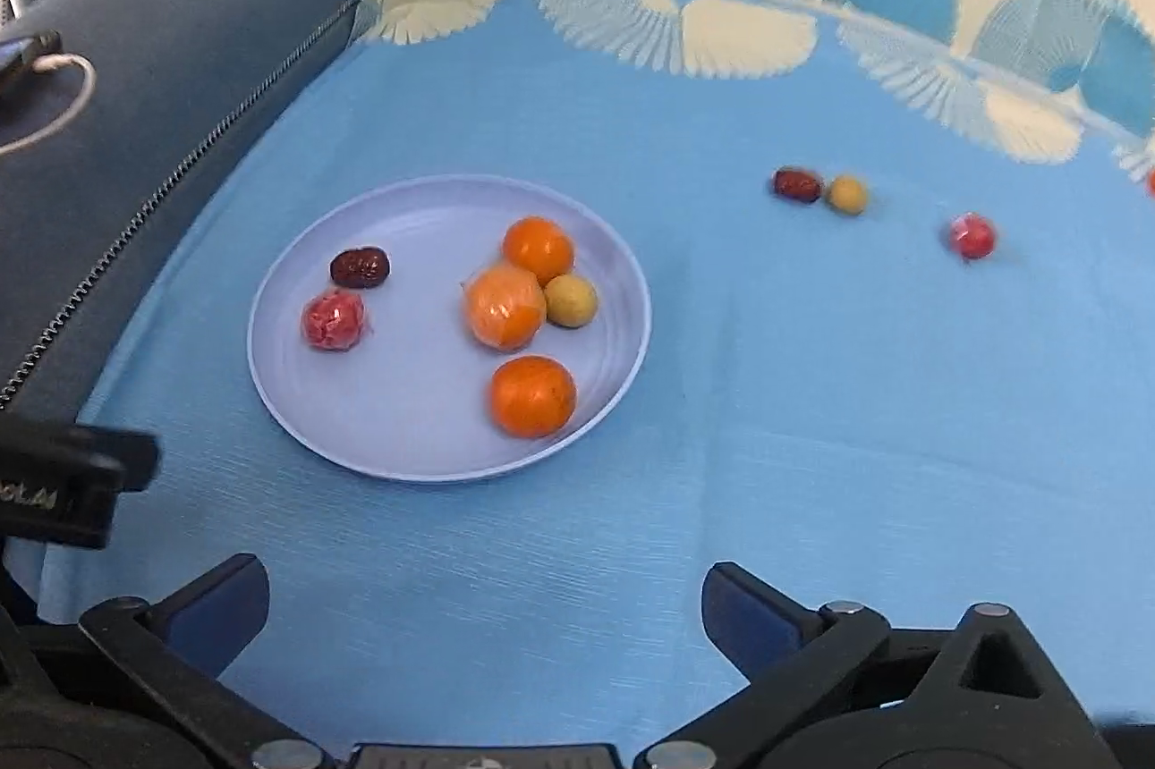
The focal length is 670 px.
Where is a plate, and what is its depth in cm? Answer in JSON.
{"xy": [394, 407], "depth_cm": 31.6}
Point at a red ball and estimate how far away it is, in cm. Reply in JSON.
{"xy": [335, 318], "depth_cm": 32.3}
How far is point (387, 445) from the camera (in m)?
0.30
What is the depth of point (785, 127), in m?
0.44
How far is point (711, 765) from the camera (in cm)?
5.6
